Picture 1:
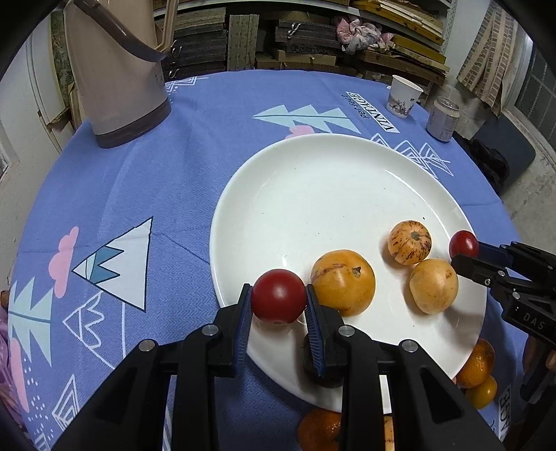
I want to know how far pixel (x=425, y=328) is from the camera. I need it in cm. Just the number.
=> 13.7
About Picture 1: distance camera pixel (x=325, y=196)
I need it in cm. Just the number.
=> 19.8
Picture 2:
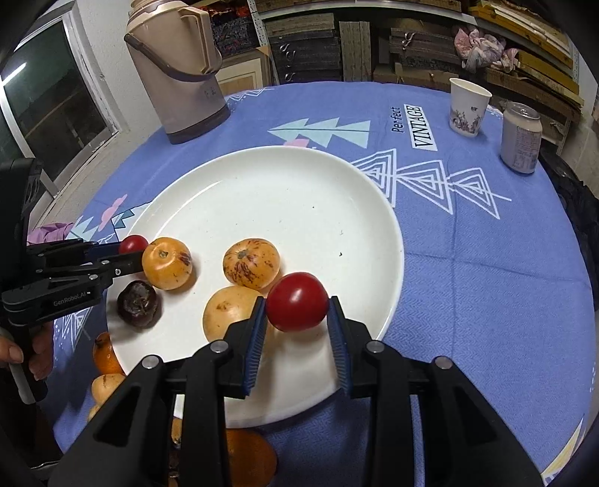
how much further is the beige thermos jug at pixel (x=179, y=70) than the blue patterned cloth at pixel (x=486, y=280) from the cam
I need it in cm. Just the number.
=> 14.2
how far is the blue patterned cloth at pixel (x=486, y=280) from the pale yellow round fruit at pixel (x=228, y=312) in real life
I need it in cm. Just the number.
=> 19.3
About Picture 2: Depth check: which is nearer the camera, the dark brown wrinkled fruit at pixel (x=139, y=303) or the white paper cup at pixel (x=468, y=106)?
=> dark brown wrinkled fruit
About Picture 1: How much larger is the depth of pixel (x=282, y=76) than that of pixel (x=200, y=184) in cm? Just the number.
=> 19.7
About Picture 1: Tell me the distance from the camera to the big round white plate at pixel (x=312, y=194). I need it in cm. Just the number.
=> 19.8
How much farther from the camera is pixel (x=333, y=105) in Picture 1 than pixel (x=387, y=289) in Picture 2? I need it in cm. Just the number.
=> 20.8
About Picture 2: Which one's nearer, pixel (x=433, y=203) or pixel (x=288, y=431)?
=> pixel (x=288, y=431)
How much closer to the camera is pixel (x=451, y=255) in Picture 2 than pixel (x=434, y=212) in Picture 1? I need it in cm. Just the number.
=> 3.8
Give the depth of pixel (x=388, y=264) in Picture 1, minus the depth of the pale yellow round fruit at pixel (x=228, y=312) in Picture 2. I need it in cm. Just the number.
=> 4.5
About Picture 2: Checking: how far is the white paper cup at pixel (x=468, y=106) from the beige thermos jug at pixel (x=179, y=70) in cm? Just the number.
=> 47.4
